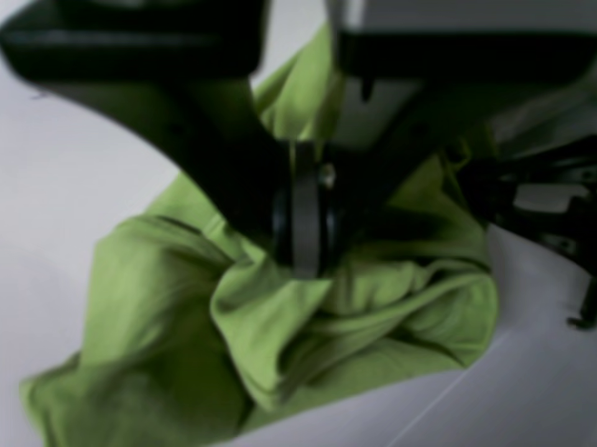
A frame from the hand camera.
How far off is pixel <474, 388> from whoever took this picture?
~346 mm
Please report the distance between the lens and pixel <140, 185>.
~189 mm
depth from camera for pixel <484, 395>
~354 mm
Which is nearer in depth, pixel <303, 427> or pixel <568, 383>?
pixel <303, 427>
Now find how far pixel <484, 395> is from pixel <568, 383>.
~117 mm
i need the depth for pixel <438, 400>
~337 mm
